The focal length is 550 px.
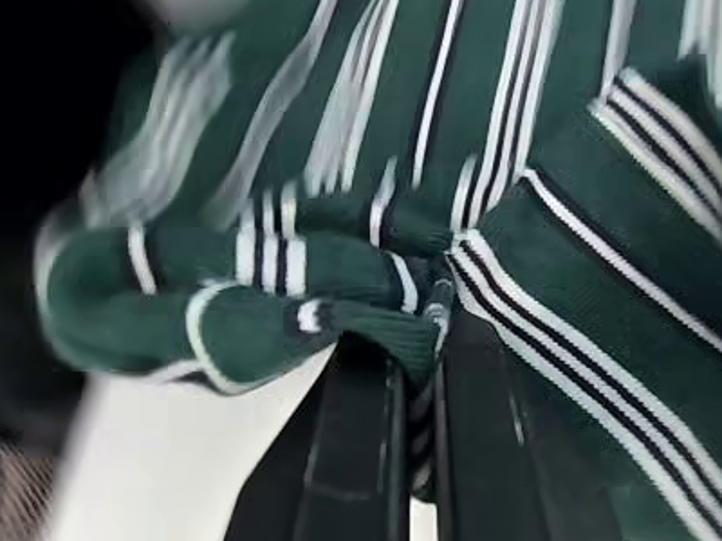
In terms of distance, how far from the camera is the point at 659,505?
88 millimetres

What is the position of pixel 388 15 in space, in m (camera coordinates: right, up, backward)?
(0.008, 0.070, -0.157)

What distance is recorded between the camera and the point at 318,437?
0.061 metres

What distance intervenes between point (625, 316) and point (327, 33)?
0.389 ft

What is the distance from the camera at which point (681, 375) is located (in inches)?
3.54

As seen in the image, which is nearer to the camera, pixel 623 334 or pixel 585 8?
pixel 623 334

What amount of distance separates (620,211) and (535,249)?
0.018m

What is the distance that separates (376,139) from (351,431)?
9.3 cm

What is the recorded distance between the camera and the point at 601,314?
9.5 cm

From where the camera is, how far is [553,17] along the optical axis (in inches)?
5.32

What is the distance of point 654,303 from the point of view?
94 millimetres

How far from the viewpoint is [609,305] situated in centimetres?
9.5

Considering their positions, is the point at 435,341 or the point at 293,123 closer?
the point at 435,341

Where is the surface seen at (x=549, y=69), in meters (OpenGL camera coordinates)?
(0.044, 0.046, -0.128)

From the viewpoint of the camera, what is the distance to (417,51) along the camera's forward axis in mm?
147

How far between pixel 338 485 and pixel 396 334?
0.023m

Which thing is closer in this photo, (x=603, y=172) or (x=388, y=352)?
(x=388, y=352)
